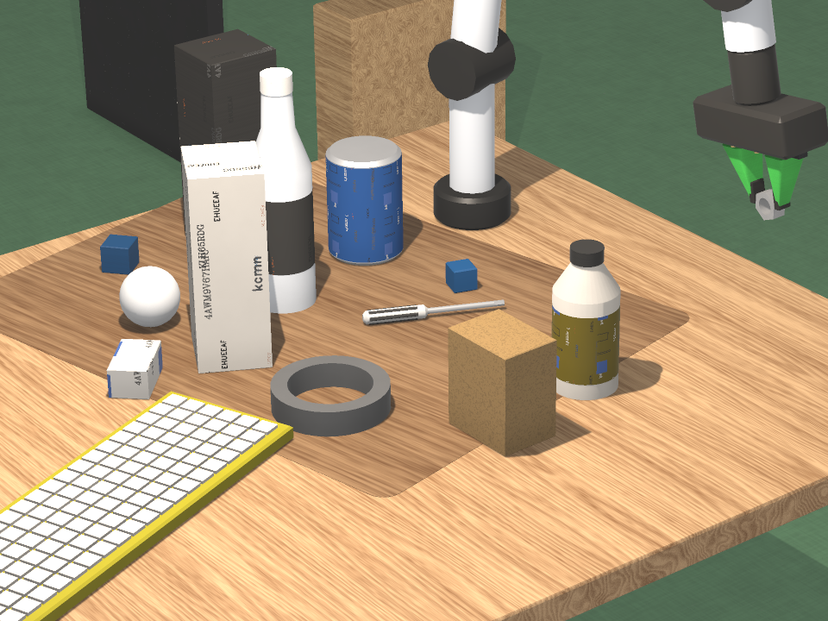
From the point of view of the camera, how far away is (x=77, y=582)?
6.642 feet

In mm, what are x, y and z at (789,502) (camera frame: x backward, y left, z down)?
(-2163, -311, 159)

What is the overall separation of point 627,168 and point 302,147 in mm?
2176

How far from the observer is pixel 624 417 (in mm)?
2280

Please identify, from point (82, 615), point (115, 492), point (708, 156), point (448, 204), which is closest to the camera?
point (82, 615)

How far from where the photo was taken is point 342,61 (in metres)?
4.176

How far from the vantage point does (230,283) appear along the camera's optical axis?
91.56 inches

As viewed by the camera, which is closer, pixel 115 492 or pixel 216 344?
pixel 115 492

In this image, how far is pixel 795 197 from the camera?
4.424m

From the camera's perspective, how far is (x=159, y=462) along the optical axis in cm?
218.4

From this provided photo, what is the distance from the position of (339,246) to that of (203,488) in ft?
1.534

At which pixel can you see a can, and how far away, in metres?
(364, 200), 2.524 metres

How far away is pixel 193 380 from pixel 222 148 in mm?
210

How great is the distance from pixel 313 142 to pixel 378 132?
0.438m

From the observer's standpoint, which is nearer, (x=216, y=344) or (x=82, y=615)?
(x=82, y=615)

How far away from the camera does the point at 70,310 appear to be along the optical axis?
247.9 cm

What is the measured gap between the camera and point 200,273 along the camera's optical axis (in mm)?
2317

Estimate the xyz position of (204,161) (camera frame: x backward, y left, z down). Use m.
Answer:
(-2.307, 0.185, -0.131)
